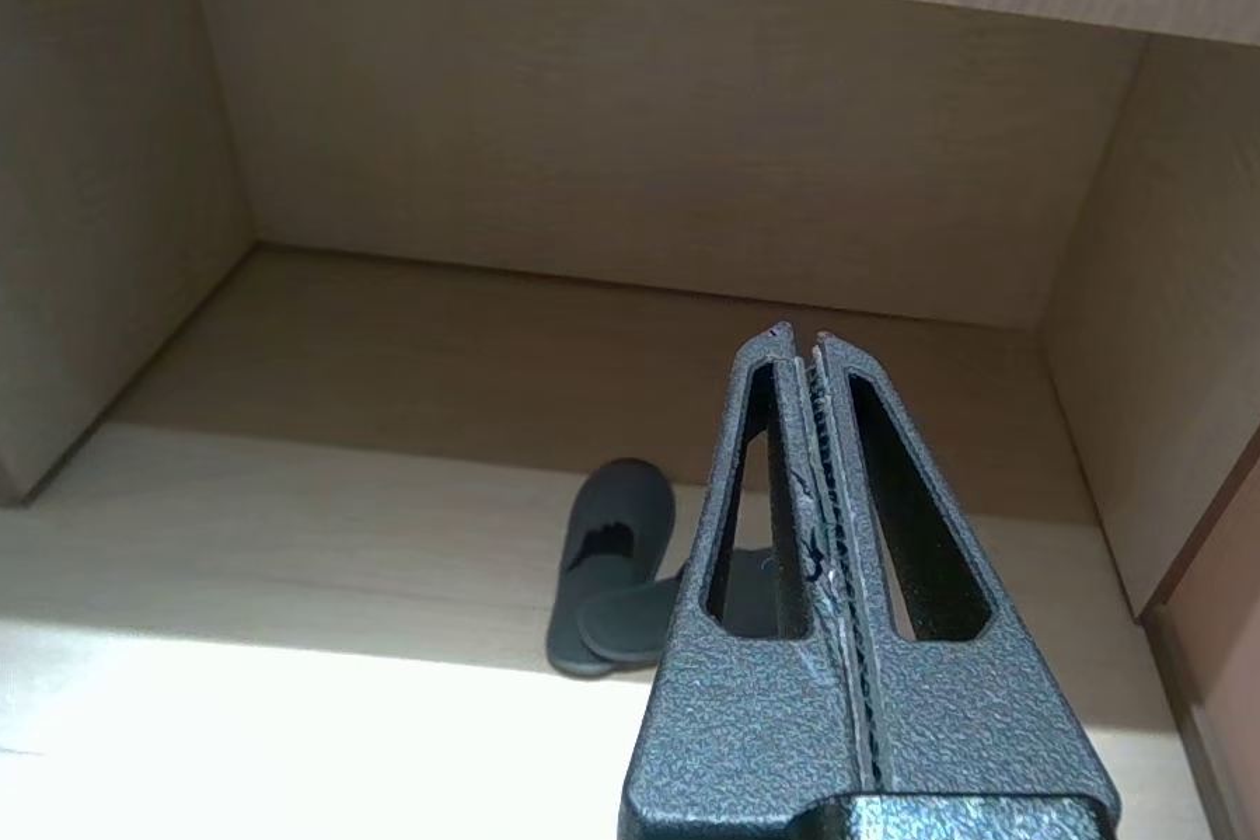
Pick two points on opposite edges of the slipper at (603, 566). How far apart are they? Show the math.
True size ≈ 10.0 cm
Edges: (562, 553), (650, 582)
Size in pixels = √((650 − 562)² + (582 − 553)²) = 93 px
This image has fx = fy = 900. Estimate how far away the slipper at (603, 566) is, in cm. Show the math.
Depth = focal length × true size ÷ size in pixels = 900 × 10.0 ÷ 93 = 96.8 cm
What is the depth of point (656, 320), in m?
1.31
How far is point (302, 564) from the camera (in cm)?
93.0
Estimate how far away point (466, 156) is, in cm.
124.9
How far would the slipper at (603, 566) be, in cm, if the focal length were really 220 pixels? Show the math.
Depth = focal length × true size ÷ size in pixels = 220 × 10.0 ÷ 93 = 23.7 cm
